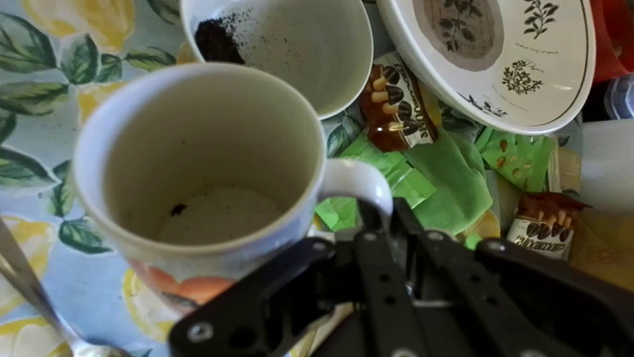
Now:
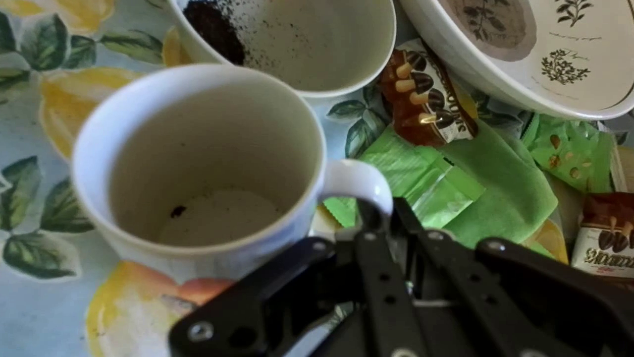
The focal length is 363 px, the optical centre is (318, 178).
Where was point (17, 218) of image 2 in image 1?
[67, 207]
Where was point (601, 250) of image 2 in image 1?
[528, 237]
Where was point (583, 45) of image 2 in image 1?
[541, 58]
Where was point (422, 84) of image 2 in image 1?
[394, 96]
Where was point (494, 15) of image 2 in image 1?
[467, 26]
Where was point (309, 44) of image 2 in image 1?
[300, 58]
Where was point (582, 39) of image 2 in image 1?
[542, 52]
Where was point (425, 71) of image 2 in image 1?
[397, 85]
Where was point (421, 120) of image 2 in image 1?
[390, 127]
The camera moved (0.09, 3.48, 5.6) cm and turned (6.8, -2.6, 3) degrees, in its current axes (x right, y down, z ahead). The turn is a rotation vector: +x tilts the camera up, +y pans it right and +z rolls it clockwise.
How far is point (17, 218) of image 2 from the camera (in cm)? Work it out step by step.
Same point in image 1: (67, 207)
Lens distortion: small
With the camera's turn undone = (67, 207) rotated by (-6.8, 2.6, -3) degrees = (89, 262)
Shift in x = 89 - 17 = 72 px
Pixels from centre = 89 - 318 = -229 px
Depth = (focal length * move right - pixels from centre * move ahead) / shift = (363 * 0.09 - (-229) * 5.6) / 72 = (32.67 - (-1282.4)) / 72 = 1315.07 / 72 = 18.3 cm
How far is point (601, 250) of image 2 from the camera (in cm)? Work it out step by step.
Same point in image 1: (528, 237)
Lens distortion: small
With the camera's turn undone = (528, 237) rotated by (-6.8, 2.6, -3) degrees = (561, 272)
Shift in x = 561 - 601 = -40 px
Pixels from centre = 561 - 318 = 243 px
Depth = (focal length * move right - pixels from centre * move ahead) / shift = (363 * 0.09 - 243 * 5.6) / (-40) = (32.67 - 1360.8) / (-40) = -1328.13 / (-40) = 33.2 cm
